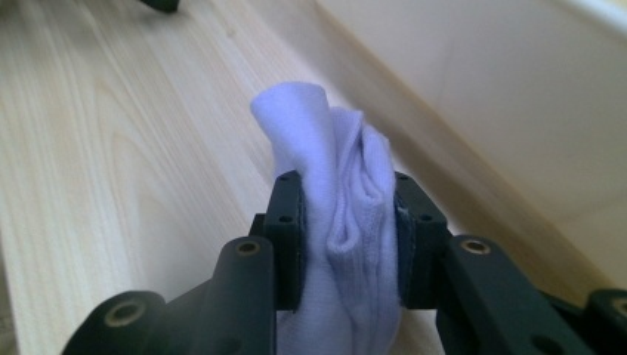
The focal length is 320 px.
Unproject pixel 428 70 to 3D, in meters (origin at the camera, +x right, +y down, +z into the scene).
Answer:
(0.042, -0.039, 0.116)

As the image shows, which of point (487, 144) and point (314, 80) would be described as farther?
point (314, 80)

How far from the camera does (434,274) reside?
2.95 inches

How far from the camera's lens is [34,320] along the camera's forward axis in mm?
137

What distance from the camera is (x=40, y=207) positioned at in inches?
6.21

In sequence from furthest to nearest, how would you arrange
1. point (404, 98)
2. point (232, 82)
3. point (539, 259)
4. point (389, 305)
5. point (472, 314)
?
point (232, 82) → point (404, 98) → point (539, 259) → point (389, 305) → point (472, 314)

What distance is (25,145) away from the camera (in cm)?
17.5

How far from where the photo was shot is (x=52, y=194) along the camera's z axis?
0.160 meters

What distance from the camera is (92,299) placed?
0.446 ft

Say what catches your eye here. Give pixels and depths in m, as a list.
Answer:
- pale lilac cloth [340, 169]: 0.095 m

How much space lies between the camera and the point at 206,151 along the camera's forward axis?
0.153 metres

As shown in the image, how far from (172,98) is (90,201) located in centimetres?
6.5

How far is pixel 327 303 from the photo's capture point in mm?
80

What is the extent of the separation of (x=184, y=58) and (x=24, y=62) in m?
0.113

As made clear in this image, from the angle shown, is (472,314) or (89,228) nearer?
(472,314)

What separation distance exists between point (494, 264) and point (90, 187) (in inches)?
6.84

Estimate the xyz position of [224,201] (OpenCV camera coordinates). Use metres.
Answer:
(-0.039, 0.010, 0.142)

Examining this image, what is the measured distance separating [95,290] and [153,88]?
0.105 m
